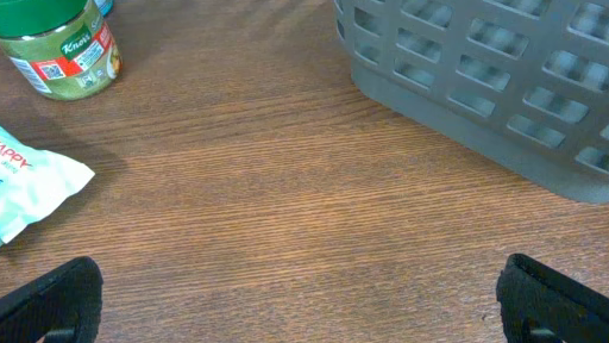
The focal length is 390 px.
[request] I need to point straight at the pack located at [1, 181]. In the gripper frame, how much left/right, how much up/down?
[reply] Left 17.2 centimetres and down 4.1 centimetres.
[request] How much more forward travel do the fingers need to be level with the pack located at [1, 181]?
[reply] Approx. 10.8 centimetres.
